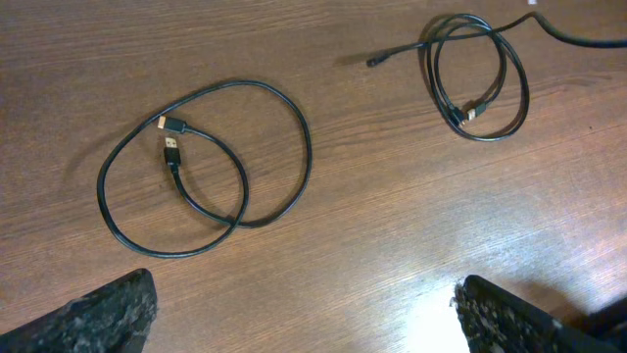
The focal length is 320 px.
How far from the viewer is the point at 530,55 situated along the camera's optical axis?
0.477 metres

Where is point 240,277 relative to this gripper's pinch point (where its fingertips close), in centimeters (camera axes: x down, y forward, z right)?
(7.5, 24.7, -7.8)

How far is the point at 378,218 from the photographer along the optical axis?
1.264 feet

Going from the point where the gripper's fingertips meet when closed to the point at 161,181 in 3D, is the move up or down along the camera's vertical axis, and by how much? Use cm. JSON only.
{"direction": "up", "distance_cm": 2.9}

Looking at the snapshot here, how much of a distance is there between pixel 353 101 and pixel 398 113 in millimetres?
62

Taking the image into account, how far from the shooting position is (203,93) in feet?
1.190

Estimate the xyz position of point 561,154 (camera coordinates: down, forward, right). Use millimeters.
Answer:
(-33, 460, 362)

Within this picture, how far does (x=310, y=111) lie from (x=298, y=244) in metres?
0.159

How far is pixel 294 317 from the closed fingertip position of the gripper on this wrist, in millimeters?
280

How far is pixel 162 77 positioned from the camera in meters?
0.358

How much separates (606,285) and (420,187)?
310 mm

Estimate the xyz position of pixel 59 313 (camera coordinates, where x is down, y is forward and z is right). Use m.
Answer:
(0.029, 0.066, -0.054)

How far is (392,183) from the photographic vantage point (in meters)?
0.396

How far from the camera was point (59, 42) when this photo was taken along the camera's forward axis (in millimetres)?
341

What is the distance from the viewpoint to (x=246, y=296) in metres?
0.341

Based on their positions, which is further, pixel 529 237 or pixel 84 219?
pixel 529 237

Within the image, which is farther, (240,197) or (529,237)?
(529,237)

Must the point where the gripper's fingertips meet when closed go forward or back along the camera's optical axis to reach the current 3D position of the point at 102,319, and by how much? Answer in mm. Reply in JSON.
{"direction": "back", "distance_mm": 25}

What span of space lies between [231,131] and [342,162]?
13.5cm

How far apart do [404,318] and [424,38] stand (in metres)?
0.368

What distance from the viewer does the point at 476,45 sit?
458 mm

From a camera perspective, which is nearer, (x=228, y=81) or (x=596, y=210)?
(x=228, y=81)

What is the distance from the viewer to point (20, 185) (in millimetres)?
312

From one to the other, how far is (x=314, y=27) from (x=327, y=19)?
0.023m

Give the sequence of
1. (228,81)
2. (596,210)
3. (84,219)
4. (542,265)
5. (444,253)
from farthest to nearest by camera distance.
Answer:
(596,210) → (542,265) → (444,253) → (228,81) → (84,219)

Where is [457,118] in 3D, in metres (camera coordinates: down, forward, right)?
(-0.080, 0.429, 0.193)

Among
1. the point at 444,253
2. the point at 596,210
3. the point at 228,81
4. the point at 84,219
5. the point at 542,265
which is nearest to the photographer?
the point at 84,219
